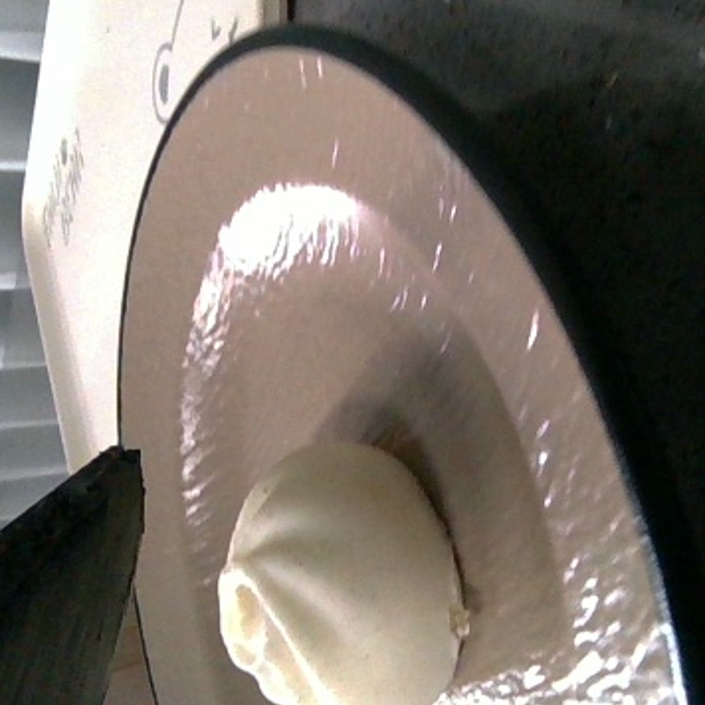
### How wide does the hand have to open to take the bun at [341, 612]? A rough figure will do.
5 cm

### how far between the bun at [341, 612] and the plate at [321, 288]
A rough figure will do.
8 cm

